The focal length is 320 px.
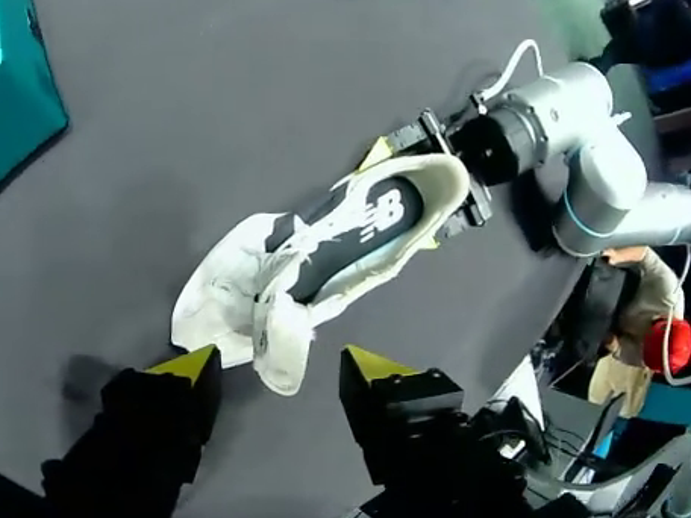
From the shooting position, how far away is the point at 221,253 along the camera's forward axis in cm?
25.3

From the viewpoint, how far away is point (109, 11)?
21.5 centimetres

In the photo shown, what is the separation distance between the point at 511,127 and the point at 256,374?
1.113 feet

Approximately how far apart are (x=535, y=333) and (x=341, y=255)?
403 mm

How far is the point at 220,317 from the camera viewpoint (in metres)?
0.236

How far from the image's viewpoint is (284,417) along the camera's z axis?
0.322 metres

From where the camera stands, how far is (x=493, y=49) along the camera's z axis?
427 millimetres

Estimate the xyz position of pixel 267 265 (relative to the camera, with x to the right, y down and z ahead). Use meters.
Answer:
(-0.059, 0.005, 0.240)

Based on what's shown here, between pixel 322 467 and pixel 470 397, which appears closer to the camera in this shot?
pixel 322 467

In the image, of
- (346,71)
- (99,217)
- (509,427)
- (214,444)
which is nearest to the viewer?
(99,217)

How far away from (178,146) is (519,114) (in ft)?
1.089

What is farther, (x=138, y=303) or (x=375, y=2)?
(x=375, y=2)

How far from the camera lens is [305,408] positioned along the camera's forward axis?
330 mm

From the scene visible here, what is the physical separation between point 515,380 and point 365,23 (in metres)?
0.902

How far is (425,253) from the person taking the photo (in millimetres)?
373

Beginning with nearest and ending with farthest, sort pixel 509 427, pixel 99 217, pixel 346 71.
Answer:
pixel 99 217, pixel 346 71, pixel 509 427

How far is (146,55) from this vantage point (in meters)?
0.244

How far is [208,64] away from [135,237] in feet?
0.649

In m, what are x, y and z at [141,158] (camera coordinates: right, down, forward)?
(-0.196, -0.097, 0.255)

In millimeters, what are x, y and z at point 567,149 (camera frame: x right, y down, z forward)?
(283, -125, 312)

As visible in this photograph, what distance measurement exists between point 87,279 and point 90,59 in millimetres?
247

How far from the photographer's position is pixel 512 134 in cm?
23.8

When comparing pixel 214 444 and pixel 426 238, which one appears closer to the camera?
pixel 426 238
